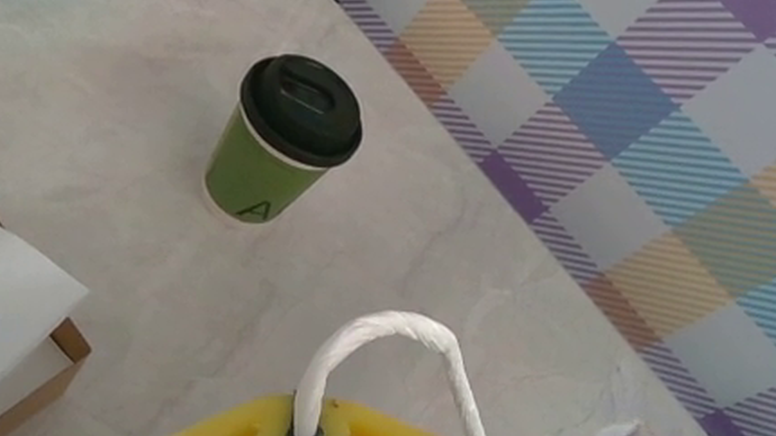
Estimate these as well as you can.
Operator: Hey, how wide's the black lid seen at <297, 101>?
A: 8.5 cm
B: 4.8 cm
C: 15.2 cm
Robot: A
